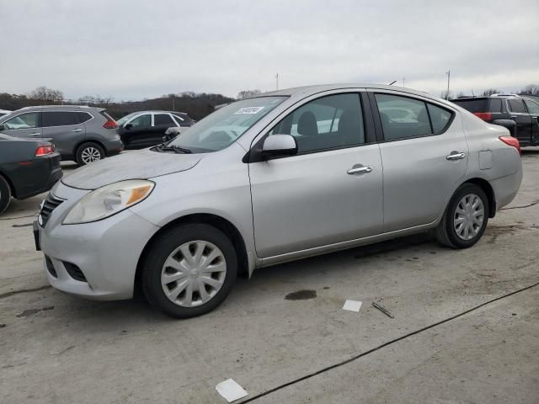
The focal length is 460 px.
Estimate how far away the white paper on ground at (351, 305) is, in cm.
339.7
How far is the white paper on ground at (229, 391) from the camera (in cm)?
243.6
